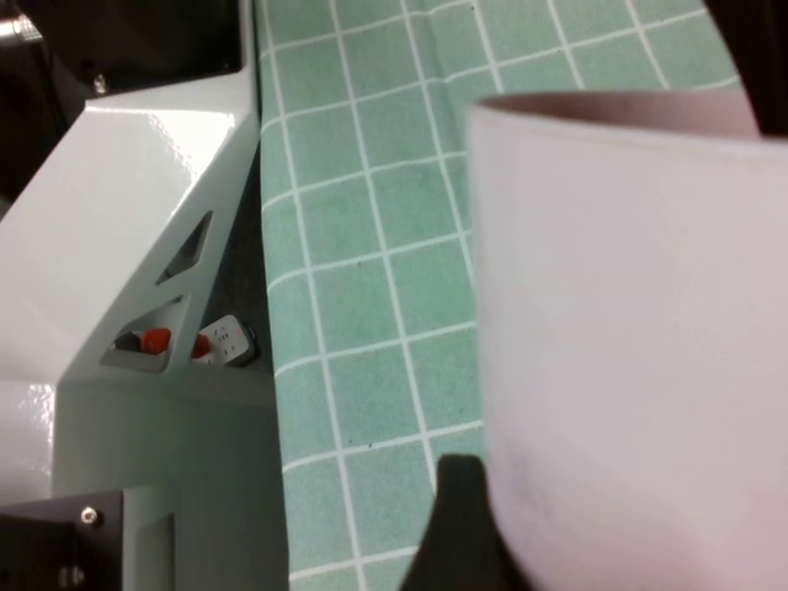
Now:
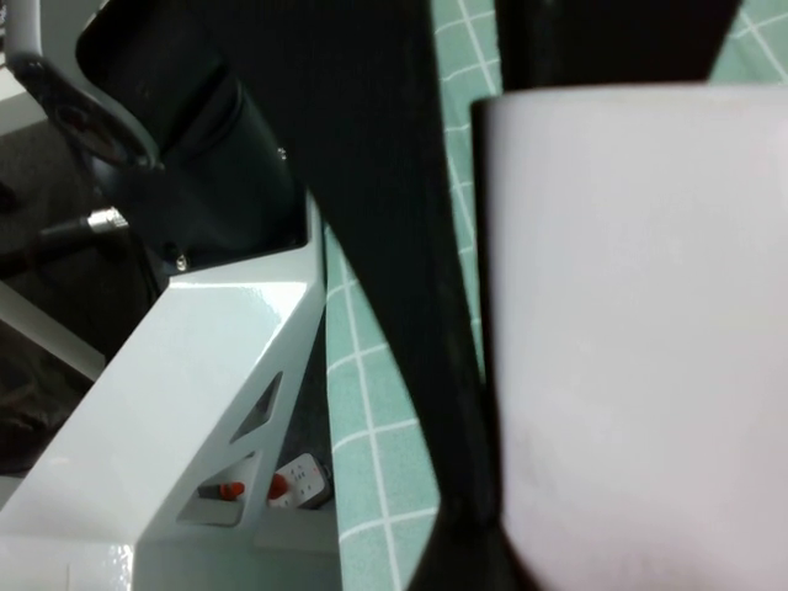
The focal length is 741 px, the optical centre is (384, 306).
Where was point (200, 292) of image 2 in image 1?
[119, 118]
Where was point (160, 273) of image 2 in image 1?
[73, 101]
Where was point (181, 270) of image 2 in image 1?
[99, 92]
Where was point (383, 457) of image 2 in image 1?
[321, 295]
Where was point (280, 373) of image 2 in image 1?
[209, 213]
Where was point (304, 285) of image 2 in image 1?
[237, 114]
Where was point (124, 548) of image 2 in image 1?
[45, 388]
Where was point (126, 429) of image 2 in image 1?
[42, 265]
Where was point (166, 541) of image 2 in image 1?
[90, 382]
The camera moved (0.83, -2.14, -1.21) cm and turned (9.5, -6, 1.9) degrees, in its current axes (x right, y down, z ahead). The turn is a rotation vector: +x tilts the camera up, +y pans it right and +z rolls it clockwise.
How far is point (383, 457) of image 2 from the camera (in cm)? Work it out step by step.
Match in image 1: (321, 295)
Lens distortion: small
With the camera's turn undone = (321, 295) rotated by (-9.5, 6, -1.9) degrees = (400, 419)
Parallax in y = 419 - 457 = -38 px
Pixels from centre = 419 - 306 = 113 px
Depth = (focal length * move down - pixels from centre * move ahead) / parallax = (741 * (-2.14) - 113 * (-1.21)) / (-38) = (-1585.74 - (-136.73)) / (-38) = -1449.01 / (-38) = 38.1 cm
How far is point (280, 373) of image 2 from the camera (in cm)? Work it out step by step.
Match in image 1: (209, 213)
Lens distortion: small
With the camera's turn undone = (209, 213) rotated by (-9.5, 6, -1.9) degrees = (289, 341)
Parallax in y = 341 - 373 = -32 px
Pixels from centre = 341 - 306 = 35 px
Depth = (focal length * move down - pixels from centre * move ahead) / parallax = (741 * (-2.14) - 35 * (-1.21)) / (-32) = (-1585.74 - (-42.35)) / (-32) = -1543.39 / (-32) = 48.2 cm
